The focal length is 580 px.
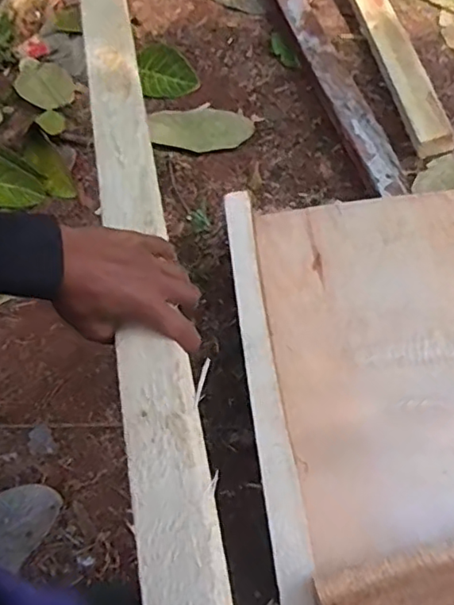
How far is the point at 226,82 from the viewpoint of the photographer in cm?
109.9

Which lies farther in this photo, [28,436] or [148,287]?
[28,436]

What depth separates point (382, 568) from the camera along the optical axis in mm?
491

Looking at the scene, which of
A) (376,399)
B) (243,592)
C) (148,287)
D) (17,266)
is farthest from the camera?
(376,399)

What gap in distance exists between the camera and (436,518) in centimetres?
58.5

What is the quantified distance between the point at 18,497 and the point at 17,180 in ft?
1.86

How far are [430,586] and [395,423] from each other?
20.3 cm

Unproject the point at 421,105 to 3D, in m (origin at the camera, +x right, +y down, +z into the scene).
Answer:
(0.326, -0.327, 0.944)

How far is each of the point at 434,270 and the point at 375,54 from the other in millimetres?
557

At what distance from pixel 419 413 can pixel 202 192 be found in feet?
1.64

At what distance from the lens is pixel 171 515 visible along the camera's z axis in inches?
17.17

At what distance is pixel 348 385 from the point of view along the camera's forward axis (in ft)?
2.23

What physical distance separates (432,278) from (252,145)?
1.377 ft

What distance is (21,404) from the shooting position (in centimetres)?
78.1

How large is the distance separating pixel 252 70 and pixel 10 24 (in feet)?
1.79

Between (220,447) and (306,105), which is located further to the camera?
(306,105)

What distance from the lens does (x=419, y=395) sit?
666 millimetres

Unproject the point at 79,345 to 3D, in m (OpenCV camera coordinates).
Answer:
(-0.200, 0.060, 0.805)

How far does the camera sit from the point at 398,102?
988 millimetres

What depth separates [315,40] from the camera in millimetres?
1067

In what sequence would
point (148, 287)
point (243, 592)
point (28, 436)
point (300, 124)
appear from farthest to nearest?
point (300, 124), point (28, 436), point (243, 592), point (148, 287)

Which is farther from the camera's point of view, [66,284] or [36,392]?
[36,392]

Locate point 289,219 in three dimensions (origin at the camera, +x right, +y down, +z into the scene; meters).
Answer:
(0.090, -0.117, 0.815)
